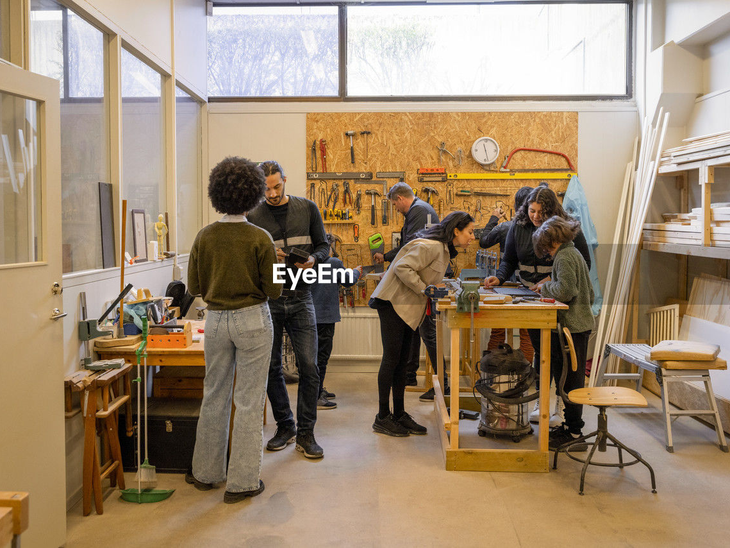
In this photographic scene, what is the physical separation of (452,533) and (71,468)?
5.87ft

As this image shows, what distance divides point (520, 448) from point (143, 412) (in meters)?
2.12

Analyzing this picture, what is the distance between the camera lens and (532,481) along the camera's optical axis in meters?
3.25

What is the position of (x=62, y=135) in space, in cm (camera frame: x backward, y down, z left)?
(-305, -66, 144)

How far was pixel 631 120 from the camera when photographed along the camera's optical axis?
5.61 m

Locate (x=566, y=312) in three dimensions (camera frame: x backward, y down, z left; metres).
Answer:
(-3.55, 0.21, -1.13)

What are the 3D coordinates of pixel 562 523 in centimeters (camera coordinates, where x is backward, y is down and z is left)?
(-277, 109, -87)

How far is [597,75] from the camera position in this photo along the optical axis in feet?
18.7

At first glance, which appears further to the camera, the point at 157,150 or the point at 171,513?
the point at 157,150

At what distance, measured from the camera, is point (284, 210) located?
147 inches

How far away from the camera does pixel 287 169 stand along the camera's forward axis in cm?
573

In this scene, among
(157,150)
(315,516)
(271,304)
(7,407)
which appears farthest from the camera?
(157,150)

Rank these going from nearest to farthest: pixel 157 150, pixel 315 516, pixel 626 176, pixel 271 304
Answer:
pixel 315 516 < pixel 271 304 < pixel 157 150 < pixel 626 176

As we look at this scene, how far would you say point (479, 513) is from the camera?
2.88m

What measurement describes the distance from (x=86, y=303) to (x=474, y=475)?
85.2 inches

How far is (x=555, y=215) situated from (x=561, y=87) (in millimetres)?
2236

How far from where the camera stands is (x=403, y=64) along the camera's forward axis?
18.8ft

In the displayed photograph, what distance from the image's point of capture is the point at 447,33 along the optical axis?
572 centimetres

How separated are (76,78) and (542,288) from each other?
2.72 meters

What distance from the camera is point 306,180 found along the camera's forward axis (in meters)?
5.73

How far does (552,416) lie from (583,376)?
87 cm

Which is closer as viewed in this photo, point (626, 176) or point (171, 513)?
point (171, 513)

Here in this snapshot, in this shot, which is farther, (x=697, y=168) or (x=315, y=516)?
(x=697, y=168)
